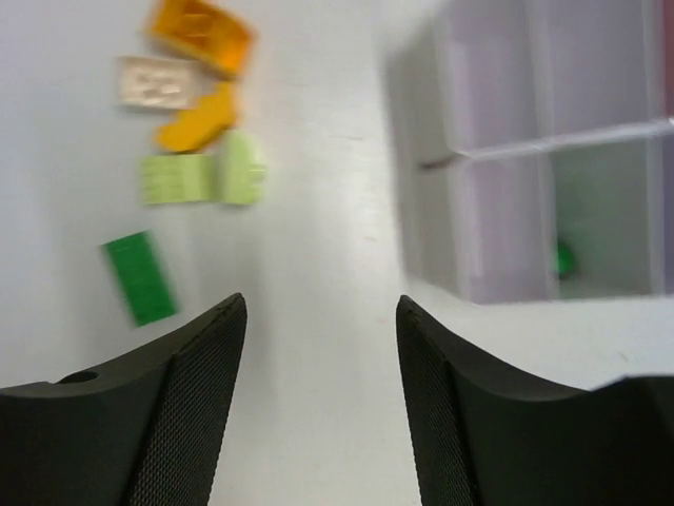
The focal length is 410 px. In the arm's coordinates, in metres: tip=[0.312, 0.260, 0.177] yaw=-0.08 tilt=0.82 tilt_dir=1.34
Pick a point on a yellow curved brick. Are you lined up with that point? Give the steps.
Yellow curved brick: pixel (197, 125)
Where the gripper would land if lowered vertically: (294, 263)
Gap right in the image ≈ -0.063 m
Gap up in the image ≈ 0.091 m
Image right, in the arm's axes = (cos(yaw), sin(yaw)) = (cos(-0.08), sin(-0.08)) = (0.997, -0.080)
Image up, in the arm's axes = (-sin(yaw), cos(yaw)) = (0.080, 0.997)
Move = gap right × image right + gap up × image up = -0.063 × (0.997, -0.080) + 0.091 × (0.080, 0.997) = (-0.056, 0.096) m
Target = tip + move = (0.312, 0.260) + (-0.056, 0.096) = (0.256, 0.356) m
Length of the move = √((-0.056)² + 0.096²) = 0.111 m
Lined up (within 0.02 m)? 0.111 ≥ 0.02, so no
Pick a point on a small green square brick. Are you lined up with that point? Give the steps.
Small green square brick: pixel (130, 253)
Where the gripper would land if lowered vertically: (294, 263)
Gap right in the image ≈ -0.115 m
Gap up in the image ≈ 0.008 m
Image right, in the arm's axes = (cos(yaw), sin(yaw)) = (cos(-0.08), sin(-0.08)) = (0.997, -0.080)
Image up, in the arm's axes = (-sin(yaw), cos(yaw)) = (0.080, 0.997)
Move = gap right × image right + gap up × image up = -0.115 × (0.997, -0.080) + 0.008 × (0.080, 0.997) = (-0.114, 0.017) m
Target = tip + move = (0.312, 0.260) + (-0.114, 0.017) = (0.198, 0.277) m
Length of the move = √((-0.114)² + 0.017²) = 0.115 m
Lined up (within 0.02 m)? 0.115 ≥ 0.02, so no
